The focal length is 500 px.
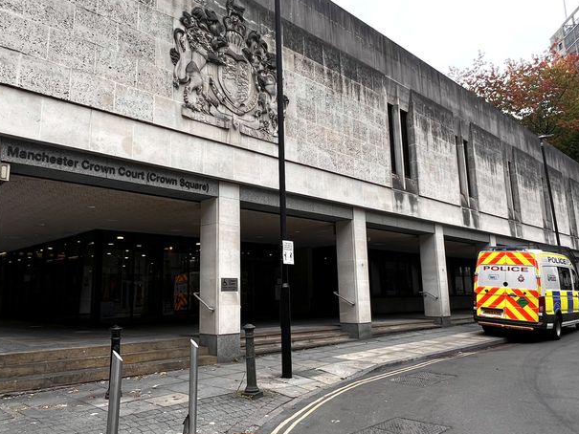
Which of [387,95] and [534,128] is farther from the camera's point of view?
[534,128]

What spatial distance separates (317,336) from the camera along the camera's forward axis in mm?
16688

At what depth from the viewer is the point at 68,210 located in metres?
14.7

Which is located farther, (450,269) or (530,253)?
(450,269)

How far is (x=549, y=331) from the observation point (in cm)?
1771

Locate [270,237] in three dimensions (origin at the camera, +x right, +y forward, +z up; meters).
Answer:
(-0.86, 22.04, -0.83)

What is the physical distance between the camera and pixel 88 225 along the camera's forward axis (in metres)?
17.3

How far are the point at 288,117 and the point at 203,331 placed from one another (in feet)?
22.6

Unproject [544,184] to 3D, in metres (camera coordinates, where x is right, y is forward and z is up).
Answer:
(17.04, 35.00, 2.29)

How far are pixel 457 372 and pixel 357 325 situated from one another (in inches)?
229

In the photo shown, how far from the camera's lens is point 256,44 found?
1470cm

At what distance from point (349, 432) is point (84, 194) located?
8836 mm

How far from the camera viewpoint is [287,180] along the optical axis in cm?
1493

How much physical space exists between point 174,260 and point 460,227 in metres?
13.3

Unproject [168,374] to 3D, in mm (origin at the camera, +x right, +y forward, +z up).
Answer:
(-2615, 11121, -3351)

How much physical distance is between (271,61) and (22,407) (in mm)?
11102

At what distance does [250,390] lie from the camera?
30.1 feet

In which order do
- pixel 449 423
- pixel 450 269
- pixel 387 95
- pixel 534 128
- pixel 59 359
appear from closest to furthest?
pixel 449 423 → pixel 59 359 → pixel 387 95 → pixel 450 269 → pixel 534 128

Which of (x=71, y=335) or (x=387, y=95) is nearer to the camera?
(x=71, y=335)

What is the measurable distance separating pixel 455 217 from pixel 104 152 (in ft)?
58.5

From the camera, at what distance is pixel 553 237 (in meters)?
35.0

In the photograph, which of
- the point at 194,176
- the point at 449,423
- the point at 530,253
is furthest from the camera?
the point at 530,253

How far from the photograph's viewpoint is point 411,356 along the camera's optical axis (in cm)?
1395
